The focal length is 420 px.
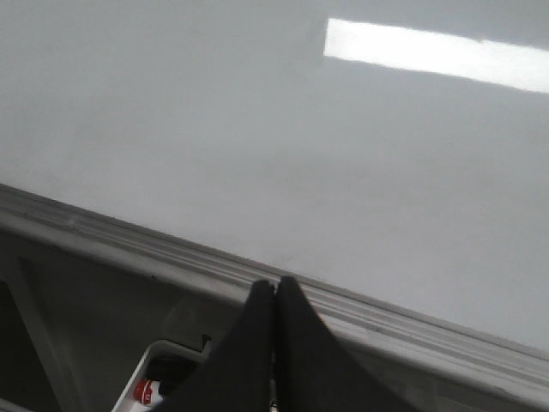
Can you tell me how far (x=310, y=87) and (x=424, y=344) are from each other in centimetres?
11.2

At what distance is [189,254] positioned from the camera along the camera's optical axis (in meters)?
0.181

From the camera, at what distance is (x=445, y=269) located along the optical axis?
0.541 ft

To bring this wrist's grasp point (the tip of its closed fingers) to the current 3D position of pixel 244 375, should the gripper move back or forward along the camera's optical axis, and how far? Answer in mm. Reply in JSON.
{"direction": "back", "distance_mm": 47}

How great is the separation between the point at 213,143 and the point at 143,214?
1.73 inches

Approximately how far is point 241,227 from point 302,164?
37 mm

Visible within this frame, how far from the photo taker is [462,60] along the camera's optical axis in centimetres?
16.8

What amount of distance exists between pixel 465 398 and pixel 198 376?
0.137 metres

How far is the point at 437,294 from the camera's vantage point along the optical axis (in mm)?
165

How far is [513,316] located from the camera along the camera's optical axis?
16.0 centimetres

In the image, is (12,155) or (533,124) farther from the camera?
(12,155)

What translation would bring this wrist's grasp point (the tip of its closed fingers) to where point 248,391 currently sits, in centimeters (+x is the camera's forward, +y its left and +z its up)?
(-5.2, 0.5, 0.2)

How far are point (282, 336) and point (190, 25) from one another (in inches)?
5.99

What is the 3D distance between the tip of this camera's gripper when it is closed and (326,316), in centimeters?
5.7

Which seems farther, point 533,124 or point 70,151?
point 70,151

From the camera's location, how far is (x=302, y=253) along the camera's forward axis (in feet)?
0.574

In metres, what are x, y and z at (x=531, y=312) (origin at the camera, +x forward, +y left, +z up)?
(0.159, -0.095, -0.043)

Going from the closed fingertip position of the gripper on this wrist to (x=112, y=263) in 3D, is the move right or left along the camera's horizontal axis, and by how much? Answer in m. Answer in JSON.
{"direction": "left", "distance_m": 0.072}

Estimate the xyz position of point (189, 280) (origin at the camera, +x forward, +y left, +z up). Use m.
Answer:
(0.179, 0.038, -0.035)

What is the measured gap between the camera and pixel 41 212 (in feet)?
0.623

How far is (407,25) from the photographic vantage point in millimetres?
172

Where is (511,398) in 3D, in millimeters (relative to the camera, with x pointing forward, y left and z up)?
(153, -85, -73)

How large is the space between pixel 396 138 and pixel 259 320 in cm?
10.9

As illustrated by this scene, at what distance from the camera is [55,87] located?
20.0 cm

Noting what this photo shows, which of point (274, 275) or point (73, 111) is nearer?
point (274, 275)
